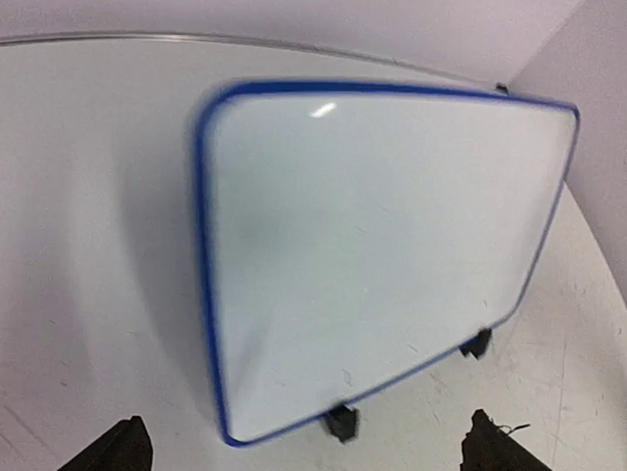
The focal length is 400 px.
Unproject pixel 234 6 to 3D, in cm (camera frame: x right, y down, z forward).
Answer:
(-10.1, -29.5, 44.8)

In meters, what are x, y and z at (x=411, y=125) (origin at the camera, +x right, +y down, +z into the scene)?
(0.043, -0.048, 0.166)

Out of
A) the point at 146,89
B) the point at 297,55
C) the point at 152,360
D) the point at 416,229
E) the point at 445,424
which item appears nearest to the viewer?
the point at 416,229

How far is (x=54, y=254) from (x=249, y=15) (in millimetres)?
389

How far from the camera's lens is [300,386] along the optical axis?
219 millimetres

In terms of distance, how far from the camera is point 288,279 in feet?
0.559

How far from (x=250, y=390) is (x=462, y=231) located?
160mm

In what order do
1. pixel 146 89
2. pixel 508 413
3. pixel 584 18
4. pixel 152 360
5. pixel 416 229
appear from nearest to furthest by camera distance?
pixel 416 229
pixel 152 360
pixel 508 413
pixel 146 89
pixel 584 18

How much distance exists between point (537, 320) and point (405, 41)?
1.519 ft

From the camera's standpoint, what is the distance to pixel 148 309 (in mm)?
265

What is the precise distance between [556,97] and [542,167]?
0.541m

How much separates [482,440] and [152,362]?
0.228m

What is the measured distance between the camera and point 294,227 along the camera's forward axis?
0.157 m

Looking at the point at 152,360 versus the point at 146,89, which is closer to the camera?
the point at 152,360

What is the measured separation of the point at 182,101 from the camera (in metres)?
0.375

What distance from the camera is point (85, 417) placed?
21.1cm

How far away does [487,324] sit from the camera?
0.341m

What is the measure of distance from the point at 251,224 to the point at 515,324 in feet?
1.218

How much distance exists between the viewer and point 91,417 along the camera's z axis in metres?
0.212

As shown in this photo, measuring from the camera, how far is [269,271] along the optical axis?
0.533 ft

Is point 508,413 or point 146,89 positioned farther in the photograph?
point 146,89

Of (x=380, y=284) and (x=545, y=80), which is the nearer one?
(x=380, y=284)

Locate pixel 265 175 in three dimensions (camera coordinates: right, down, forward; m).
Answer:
(-0.017, -0.021, 0.138)
